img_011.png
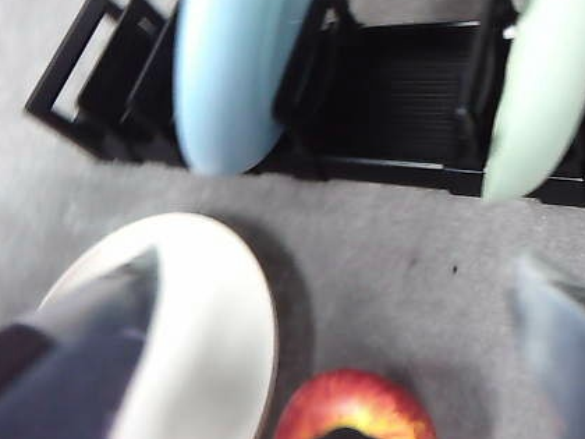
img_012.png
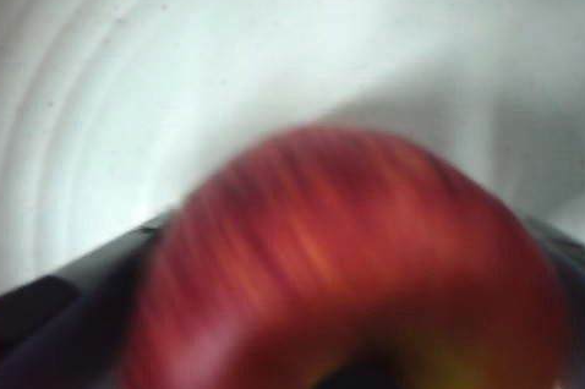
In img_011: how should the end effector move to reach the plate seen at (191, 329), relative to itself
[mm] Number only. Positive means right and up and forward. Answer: (-88, -175, +205)
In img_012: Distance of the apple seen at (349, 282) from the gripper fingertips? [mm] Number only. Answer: 59
